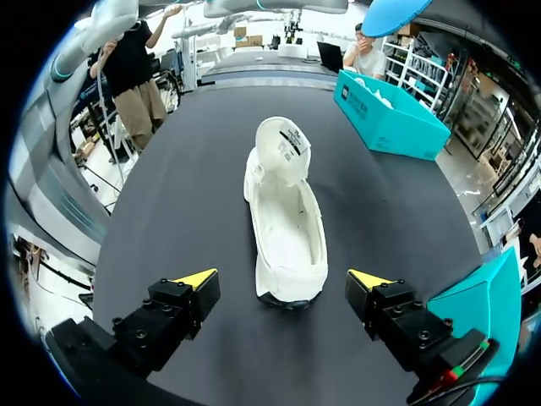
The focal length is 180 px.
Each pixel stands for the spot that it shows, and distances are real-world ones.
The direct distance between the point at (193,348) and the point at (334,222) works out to 30.6 cm.
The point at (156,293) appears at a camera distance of 6.3 cm.
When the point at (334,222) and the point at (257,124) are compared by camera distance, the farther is the point at (257,124).
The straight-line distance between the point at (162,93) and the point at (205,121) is 268.2 cm.
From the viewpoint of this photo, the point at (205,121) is 47.0 cm away.
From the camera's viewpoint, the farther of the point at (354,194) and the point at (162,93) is the point at (162,93).
